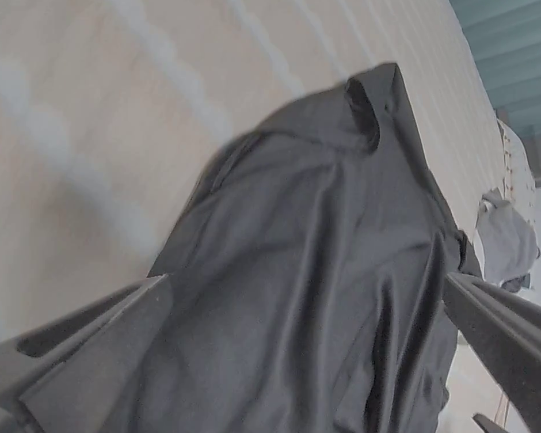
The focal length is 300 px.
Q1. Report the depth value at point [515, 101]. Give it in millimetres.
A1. I'd say 1278 mm.

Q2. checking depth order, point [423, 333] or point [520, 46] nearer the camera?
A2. point [423, 333]

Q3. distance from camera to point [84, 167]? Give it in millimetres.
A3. About 127 mm.

